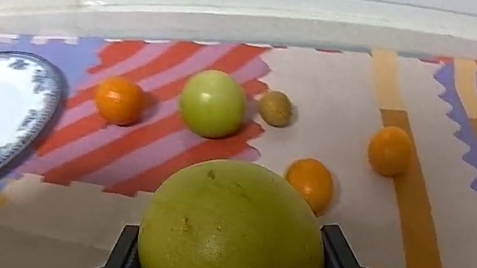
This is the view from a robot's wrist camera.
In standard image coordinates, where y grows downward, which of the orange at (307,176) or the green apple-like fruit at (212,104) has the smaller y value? the green apple-like fruit
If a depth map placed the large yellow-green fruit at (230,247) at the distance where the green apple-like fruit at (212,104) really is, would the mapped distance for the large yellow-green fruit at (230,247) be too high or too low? too high
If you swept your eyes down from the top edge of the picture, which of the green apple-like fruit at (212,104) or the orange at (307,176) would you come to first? the green apple-like fruit
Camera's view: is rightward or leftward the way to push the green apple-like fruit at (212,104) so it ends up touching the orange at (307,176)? rightward
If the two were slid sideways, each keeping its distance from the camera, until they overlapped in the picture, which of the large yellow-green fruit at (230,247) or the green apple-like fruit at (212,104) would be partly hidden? the green apple-like fruit
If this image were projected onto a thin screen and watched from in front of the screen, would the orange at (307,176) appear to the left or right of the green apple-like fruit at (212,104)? right
